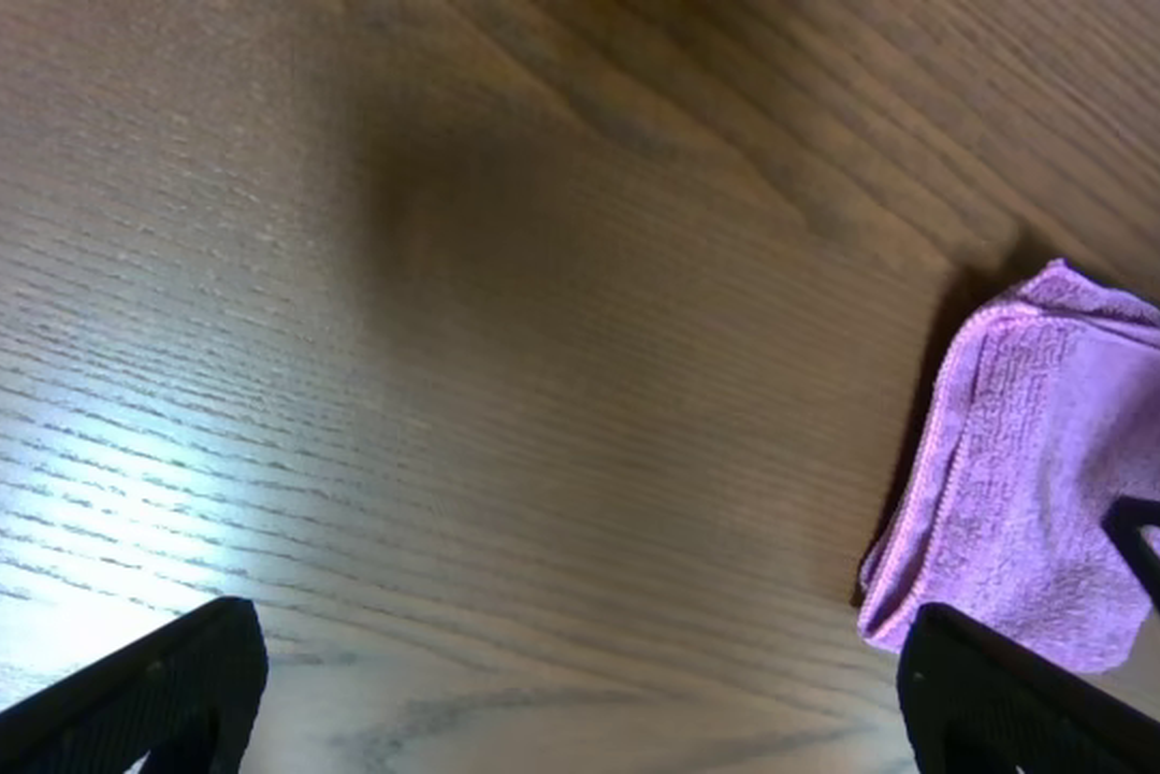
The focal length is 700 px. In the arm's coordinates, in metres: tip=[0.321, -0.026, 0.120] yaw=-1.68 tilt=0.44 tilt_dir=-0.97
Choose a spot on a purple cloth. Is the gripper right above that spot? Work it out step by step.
Purple cloth: pixel (1092, 396)
Going straight down, the gripper lands at: (430, 426)
Offset right in the image ≈ 0.268 m
Offset up in the image ≈ -0.001 m
Image right, in the arm's axes = (cos(yaw), sin(yaw)) = (cos(-1.68), sin(-1.68)) = (-0.109, -0.994)
Image up, in the arm's axes = (-sin(yaw), cos(yaw)) = (0.994, -0.109)
Move = offset right * image right + offset up * image up = 0.268 * (-0.109, -0.994) + (-0.001) * (0.994, -0.109) = (-0.030, -0.266) m
Goal = tip + move = (0.321, -0.026) + (-0.030, -0.266) = (0.291, -0.292) m
Distance to move = sqrt((-0.030)^2 + (-0.266)^2) = 0.268 m
Lined up (within 0.02 m)? 0.268 >= 0.02, so no
